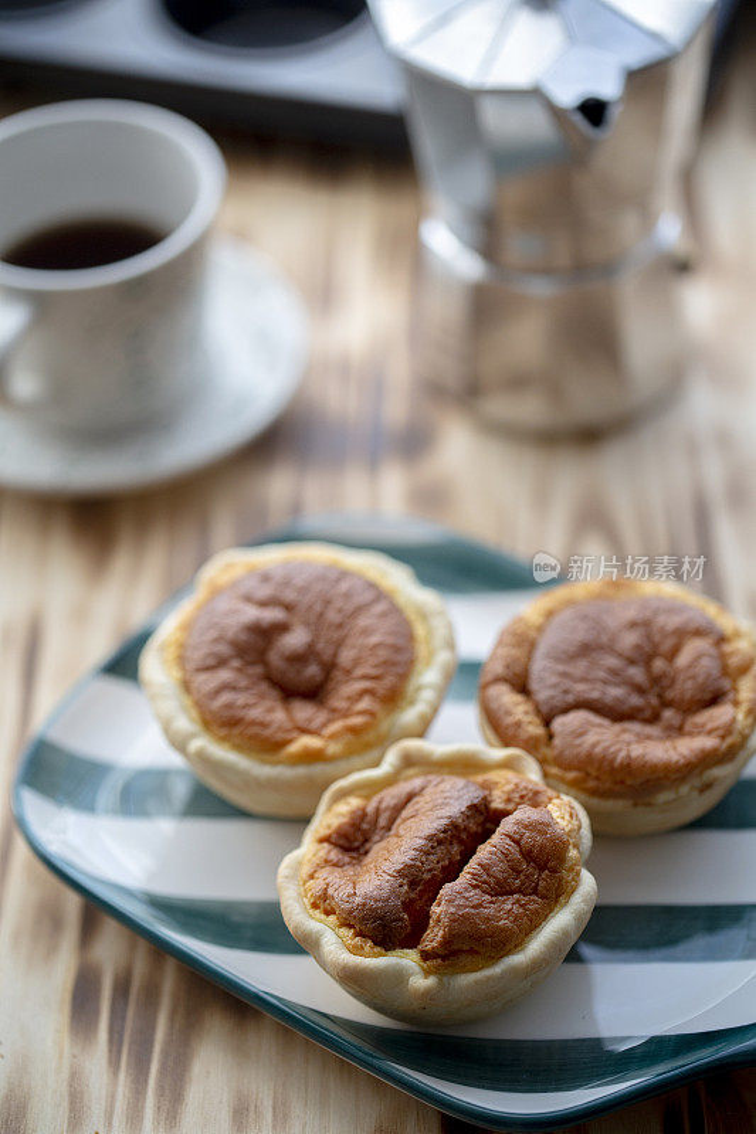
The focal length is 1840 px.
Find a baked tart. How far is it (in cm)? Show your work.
Position in the image: (440, 882)
Endpoints: (284, 916), (590, 842)
Size in pixels = √((590 - 284)² + (916 - 842)²) = 315 px
Real size ≈ 7.3 cm
Distance from the camera = focal length × real size / size in pixels = 1840 × 7.3 / 315 = 42.6 cm
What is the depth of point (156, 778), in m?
0.49
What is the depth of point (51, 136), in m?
0.58
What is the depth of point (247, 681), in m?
0.47
